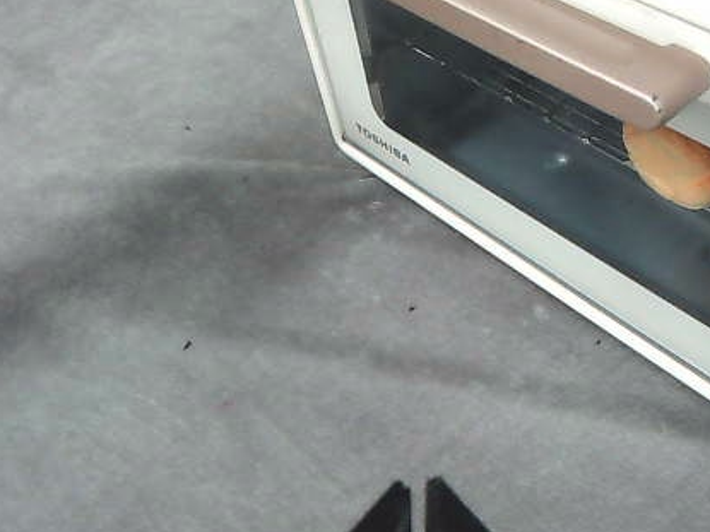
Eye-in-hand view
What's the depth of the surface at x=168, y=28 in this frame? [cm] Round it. 61cm.
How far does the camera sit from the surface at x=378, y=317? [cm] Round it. 42cm.
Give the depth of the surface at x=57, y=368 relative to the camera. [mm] 435mm.
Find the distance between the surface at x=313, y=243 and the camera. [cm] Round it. 46cm.
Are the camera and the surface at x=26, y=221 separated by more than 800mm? No.
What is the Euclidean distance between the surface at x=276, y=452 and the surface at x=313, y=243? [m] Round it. 0.13m.
